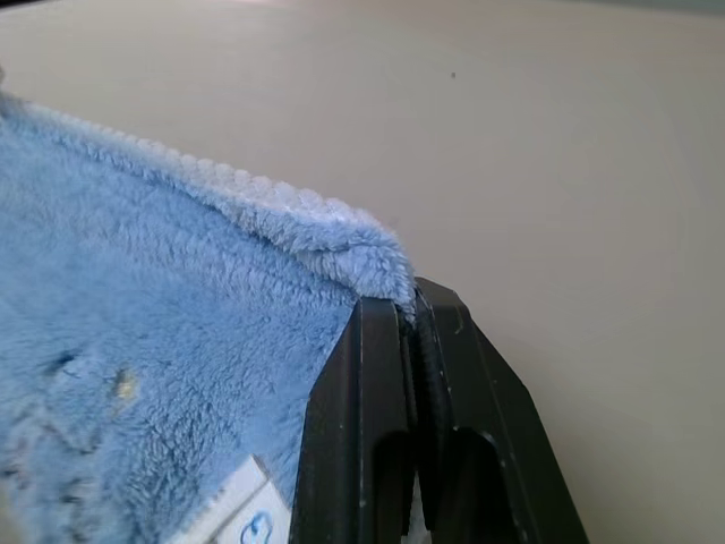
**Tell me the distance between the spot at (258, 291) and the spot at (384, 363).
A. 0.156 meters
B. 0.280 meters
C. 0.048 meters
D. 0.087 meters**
C

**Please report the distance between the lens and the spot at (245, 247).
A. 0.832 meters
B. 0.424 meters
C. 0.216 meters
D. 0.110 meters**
D

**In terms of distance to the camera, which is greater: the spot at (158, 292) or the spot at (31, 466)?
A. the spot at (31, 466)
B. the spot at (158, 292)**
B

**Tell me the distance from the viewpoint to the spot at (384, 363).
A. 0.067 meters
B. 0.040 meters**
A

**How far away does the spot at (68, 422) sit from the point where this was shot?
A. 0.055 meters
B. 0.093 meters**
B

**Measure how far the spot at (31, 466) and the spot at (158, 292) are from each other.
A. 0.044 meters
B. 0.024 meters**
A

